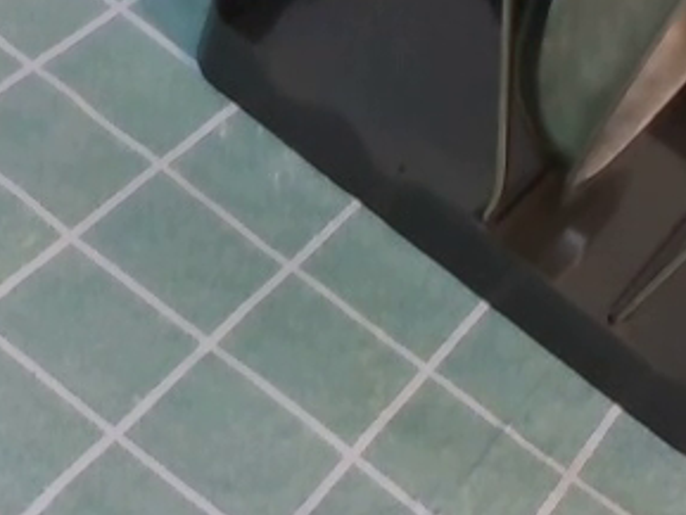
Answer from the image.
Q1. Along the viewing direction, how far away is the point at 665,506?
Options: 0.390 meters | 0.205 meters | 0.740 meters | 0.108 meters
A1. 0.390 meters

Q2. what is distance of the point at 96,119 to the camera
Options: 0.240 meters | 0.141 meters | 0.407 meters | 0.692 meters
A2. 0.407 meters

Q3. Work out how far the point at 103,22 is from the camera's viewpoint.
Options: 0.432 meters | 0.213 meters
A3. 0.432 meters

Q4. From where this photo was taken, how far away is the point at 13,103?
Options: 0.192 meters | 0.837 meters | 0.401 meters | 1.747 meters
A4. 0.401 meters

